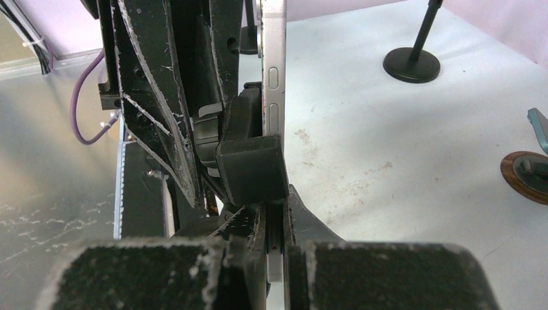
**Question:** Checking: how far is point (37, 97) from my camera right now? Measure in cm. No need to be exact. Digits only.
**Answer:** 57

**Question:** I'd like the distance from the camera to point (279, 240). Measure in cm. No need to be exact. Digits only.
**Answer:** 11

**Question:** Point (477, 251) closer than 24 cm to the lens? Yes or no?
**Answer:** no

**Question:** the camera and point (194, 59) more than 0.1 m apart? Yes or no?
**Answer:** yes

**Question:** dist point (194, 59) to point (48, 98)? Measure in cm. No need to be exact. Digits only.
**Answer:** 60

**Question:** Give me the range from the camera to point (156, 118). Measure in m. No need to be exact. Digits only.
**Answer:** 0.16

